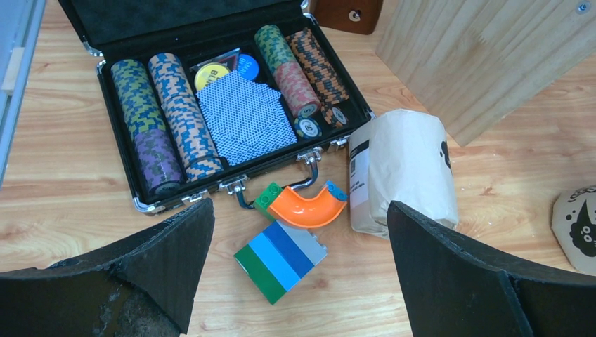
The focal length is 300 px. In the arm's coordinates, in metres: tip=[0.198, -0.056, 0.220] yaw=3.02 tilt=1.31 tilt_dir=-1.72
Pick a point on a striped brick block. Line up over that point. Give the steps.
Striped brick block: at (280, 260)
Where the gripper would land: (282, 258)
Gap right in the picture ≈ -0.002 m
Gap up in the picture ≈ -0.001 m
Picture right, in the arm's axes = (cos(yaw), sin(yaw)) = (cos(3.02), sin(3.02)) = (-0.993, 0.121)
Picture up, in the arm's axes = (-sin(yaw), cos(yaw)) = (-0.121, -0.993)
Move = gap right × picture right + gap up × picture up = -0.002 × (-0.993, 0.121) + (-0.001) × (-0.121, -0.993) = (0.002, 0.001) m
New position = tip + move = (0.198, -0.056) + (0.002, 0.001) = (0.200, -0.055) m
Length of the move = √(0.002² + 0.001²) = 0.002 m
Lined up before moving (within 0.02 m)? 0.002 < 0.02, so yes
